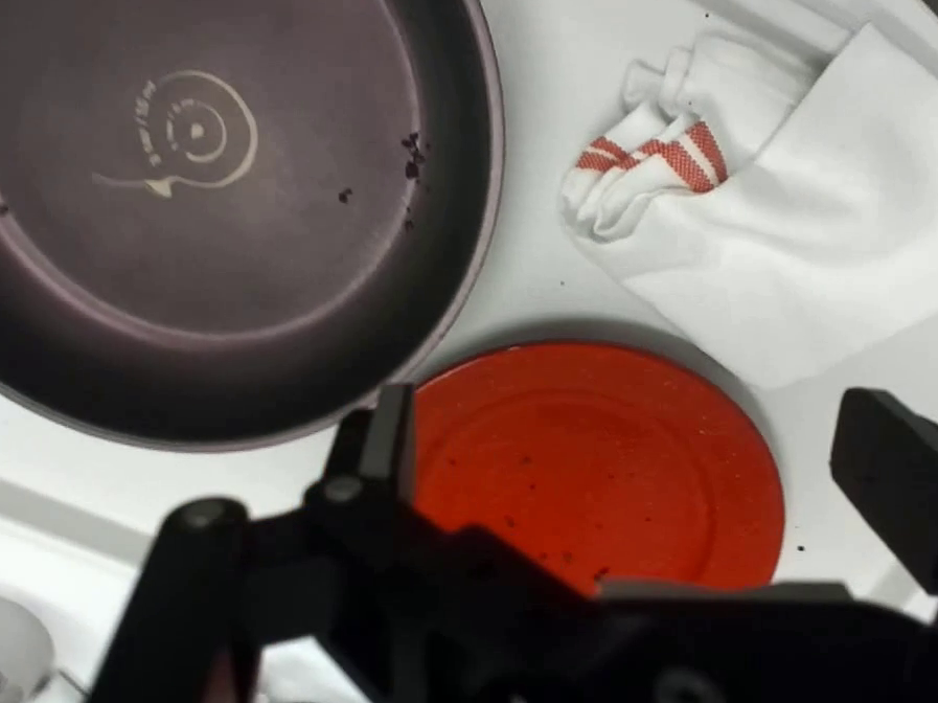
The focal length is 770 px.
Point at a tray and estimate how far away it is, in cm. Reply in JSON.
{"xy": [590, 8], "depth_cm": 37.0}
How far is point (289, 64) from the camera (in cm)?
37.5
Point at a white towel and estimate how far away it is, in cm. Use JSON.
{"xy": [874, 214], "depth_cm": 39.2}
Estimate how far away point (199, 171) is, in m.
0.397
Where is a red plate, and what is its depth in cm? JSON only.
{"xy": [590, 453], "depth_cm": 45.0}
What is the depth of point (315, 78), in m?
0.377
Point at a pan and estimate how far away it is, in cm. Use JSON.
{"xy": [158, 144], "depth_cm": 39.3}
